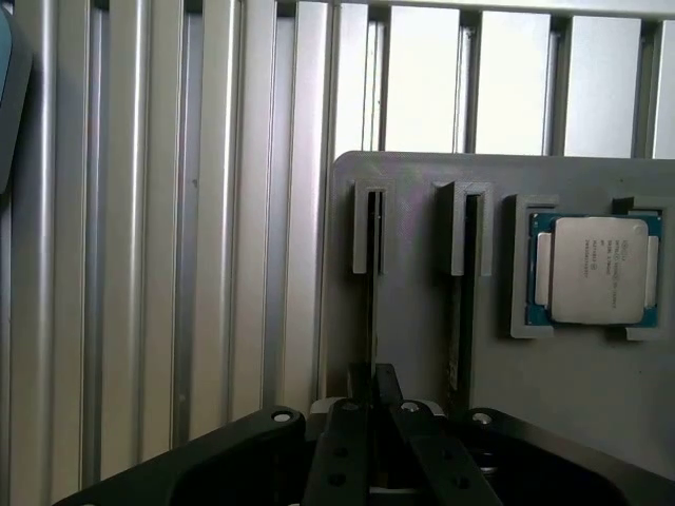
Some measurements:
> what is distance between the processor chip at (602, 270) and the grey holder at (422, 348)
Reply in plain English.
Approximately 77 mm.
> How far away from the viewer does the point at (654, 351) sit? Reply in plain English.
Maybe 177 mm.
> Q: distance between the point at (237, 168) and the point at (310, 347)? Reply in plain English.
Close to 85 mm.
> i need the depth for the processor chip at (602, 270)
Reply in plain English.
Roughly 162 mm.
> Compute the depth of the grey holder at (422, 348) in camera coordinates. Reply in plain English.
It's roughly 177 mm from the lens.
> what depth is the point at (413, 440) at
Reply in plain English.
Approximately 90 mm.
> closer one? the point at (424, 413) / the point at (310, 347)
Reply in plain English.
the point at (424, 413)
